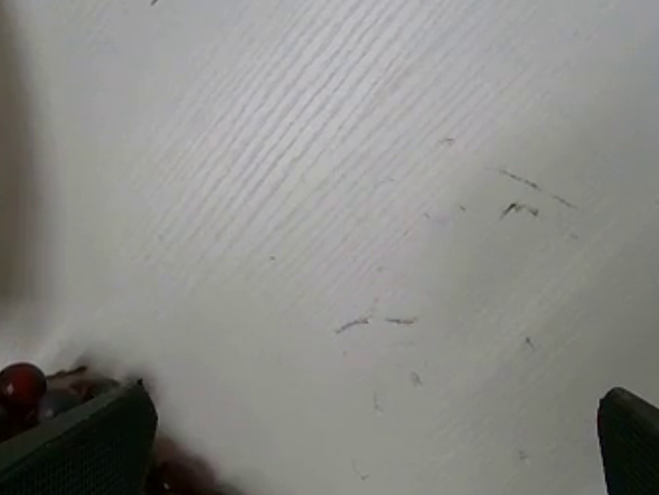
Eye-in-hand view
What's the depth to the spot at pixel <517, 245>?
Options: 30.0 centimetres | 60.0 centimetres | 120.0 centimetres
30.0 centimetres
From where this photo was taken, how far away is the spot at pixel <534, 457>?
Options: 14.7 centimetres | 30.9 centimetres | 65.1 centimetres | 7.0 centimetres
30.9 centimetres
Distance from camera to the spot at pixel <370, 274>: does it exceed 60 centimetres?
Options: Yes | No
No
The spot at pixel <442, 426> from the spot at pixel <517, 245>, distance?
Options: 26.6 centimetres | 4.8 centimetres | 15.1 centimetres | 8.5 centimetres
8.5 centimetres
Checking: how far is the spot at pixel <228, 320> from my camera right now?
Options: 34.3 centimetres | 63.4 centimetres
34.3 centimetres
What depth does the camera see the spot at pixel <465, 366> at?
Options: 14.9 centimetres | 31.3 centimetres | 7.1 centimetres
31.3 centimetres
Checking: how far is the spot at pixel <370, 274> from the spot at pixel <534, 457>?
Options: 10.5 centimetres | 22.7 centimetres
10.5 centimetres
